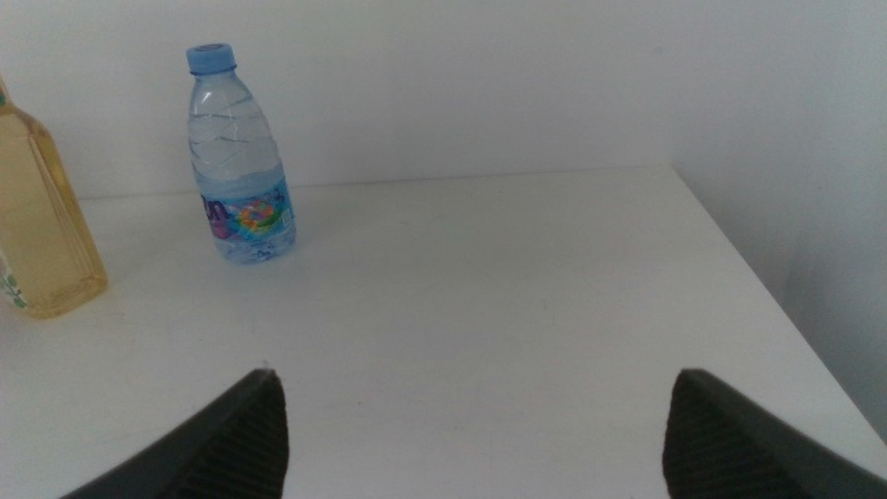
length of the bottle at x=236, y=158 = 17cm
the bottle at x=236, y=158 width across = 6cm
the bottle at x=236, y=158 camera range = 48cm
